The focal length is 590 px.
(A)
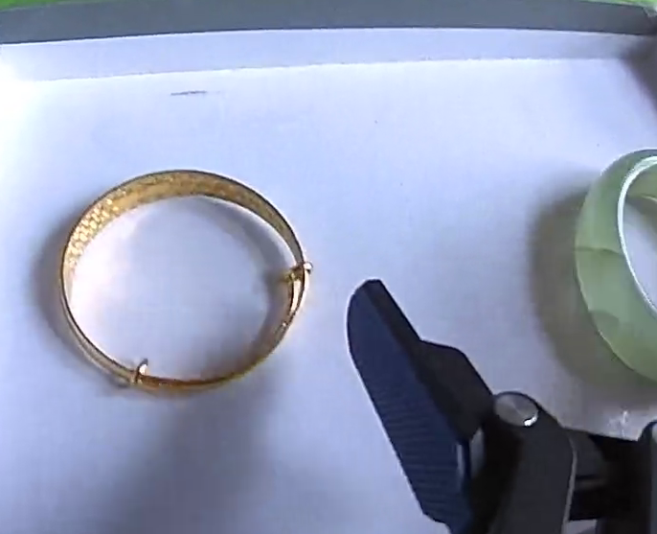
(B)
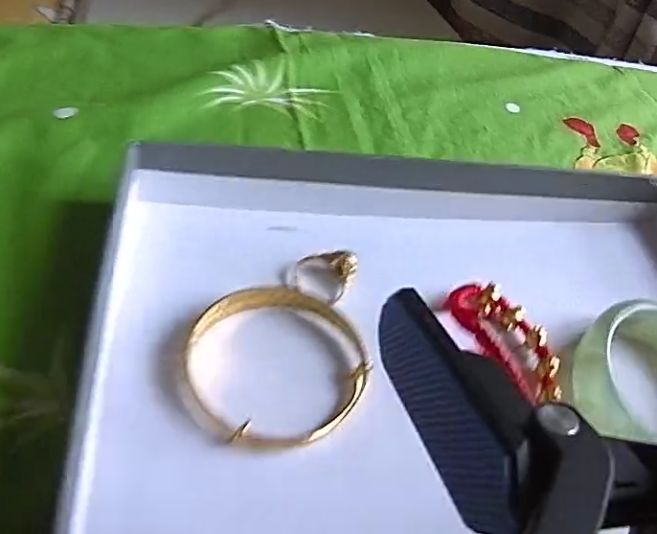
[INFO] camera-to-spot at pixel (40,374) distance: 0.18 m.
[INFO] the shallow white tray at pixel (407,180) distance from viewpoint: 0.25 m.
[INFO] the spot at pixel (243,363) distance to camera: 0.20 m.
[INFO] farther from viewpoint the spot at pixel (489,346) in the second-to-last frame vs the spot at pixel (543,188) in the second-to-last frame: The spot at pixel (543,188) in the second-to-last frame.
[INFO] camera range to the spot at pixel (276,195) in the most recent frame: 0.24 m.
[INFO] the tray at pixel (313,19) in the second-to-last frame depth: 0.18 m.
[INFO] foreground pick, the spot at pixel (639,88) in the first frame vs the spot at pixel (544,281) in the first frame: The spot at pixel (544,281) in the first frame.
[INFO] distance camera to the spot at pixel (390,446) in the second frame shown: 0.19 m.
